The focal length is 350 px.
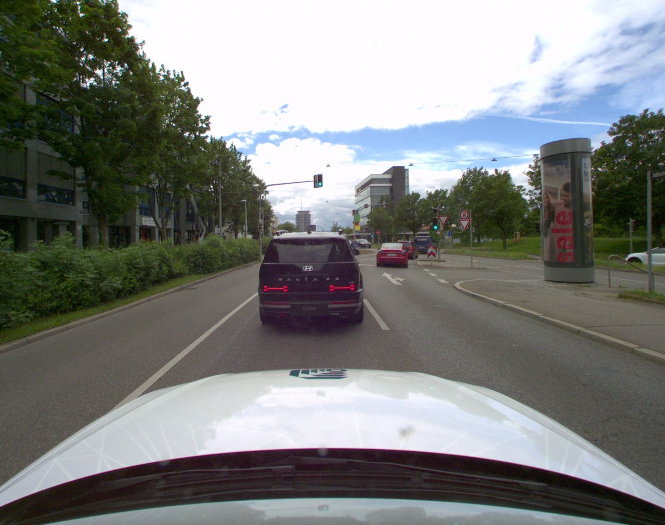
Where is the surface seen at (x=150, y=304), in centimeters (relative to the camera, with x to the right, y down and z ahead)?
(-492, 111, 925)

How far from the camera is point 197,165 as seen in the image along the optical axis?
24.8 metres

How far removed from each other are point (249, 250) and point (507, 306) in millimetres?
17928

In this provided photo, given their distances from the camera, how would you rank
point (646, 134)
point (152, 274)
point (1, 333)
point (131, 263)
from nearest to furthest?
1. point (1, 333)
2. point (131, 263)
3. point (152, 274)
4. point (646, 134)

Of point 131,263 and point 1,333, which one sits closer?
point 1,333

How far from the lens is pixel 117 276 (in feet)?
30.3

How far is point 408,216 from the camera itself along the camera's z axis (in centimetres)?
6676

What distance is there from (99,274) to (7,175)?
45.5ft

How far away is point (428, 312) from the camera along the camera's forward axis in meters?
7.37

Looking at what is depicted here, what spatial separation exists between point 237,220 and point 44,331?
4368cm

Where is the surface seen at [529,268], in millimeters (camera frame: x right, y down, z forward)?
(12239, 309, 22652)

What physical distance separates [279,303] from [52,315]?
5586 millimetres

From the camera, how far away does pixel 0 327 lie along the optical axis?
241 inches

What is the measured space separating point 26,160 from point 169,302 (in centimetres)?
1581

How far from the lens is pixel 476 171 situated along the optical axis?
6072 centimetres

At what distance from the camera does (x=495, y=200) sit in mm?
43823

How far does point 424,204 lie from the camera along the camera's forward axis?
197 ft

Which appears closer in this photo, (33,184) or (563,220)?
(563,220)

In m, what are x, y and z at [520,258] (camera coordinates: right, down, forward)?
(14.92, -0.39, 28.91)

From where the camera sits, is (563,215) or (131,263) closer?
(131,263)

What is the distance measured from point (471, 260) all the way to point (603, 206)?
18679mm

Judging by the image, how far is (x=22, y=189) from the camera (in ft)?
57.2

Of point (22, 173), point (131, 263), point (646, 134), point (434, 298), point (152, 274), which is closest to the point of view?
point (434, 298)
